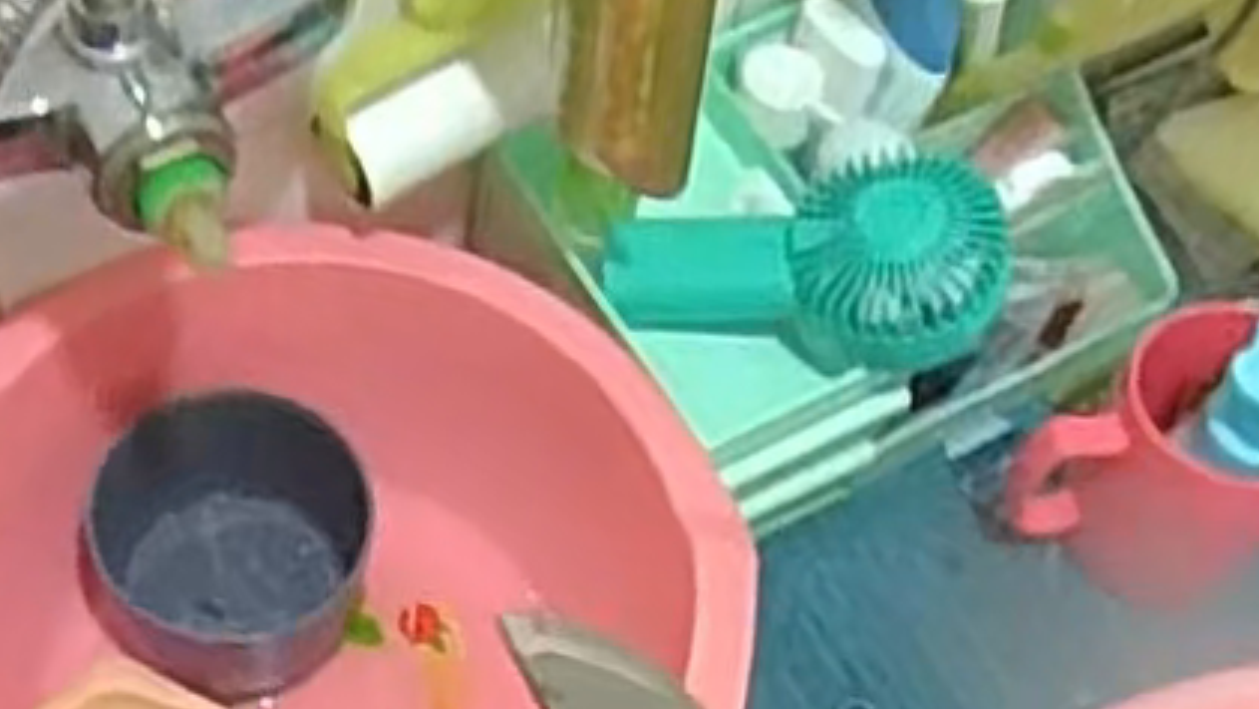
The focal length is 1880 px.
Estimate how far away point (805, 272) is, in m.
0.648
